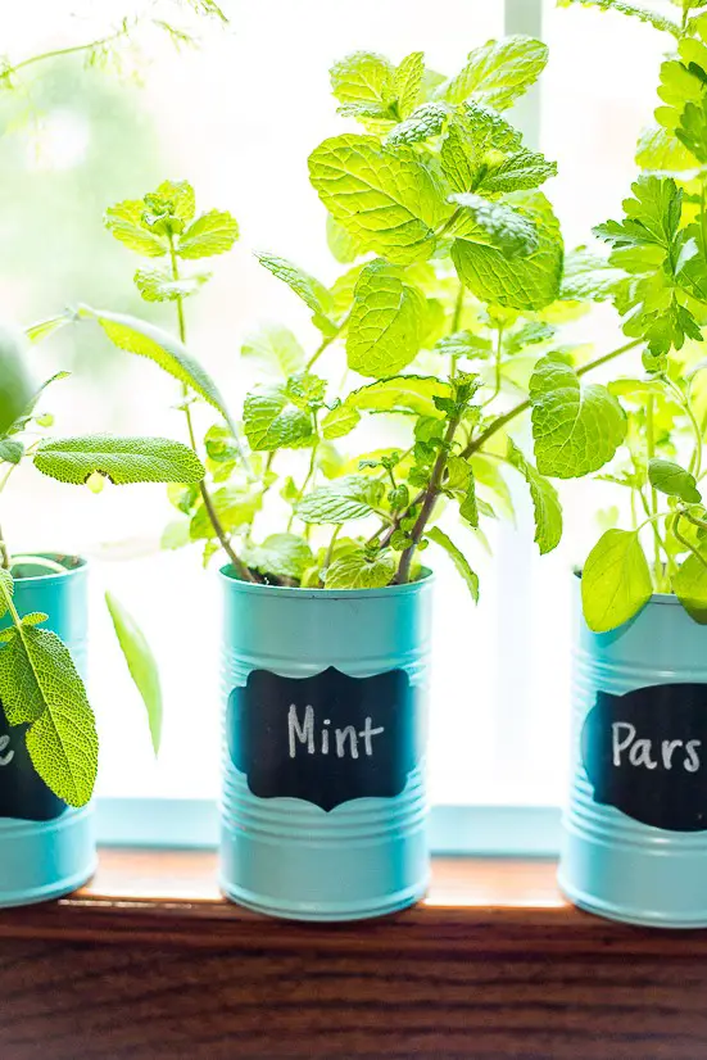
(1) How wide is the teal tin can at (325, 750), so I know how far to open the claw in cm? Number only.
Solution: 6.9
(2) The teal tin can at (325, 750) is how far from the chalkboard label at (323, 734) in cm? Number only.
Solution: 0.5
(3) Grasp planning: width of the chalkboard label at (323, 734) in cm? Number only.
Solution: 6.5
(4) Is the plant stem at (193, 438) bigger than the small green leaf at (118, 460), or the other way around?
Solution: plant stem
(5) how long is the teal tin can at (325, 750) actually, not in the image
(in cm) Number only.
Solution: 11.4
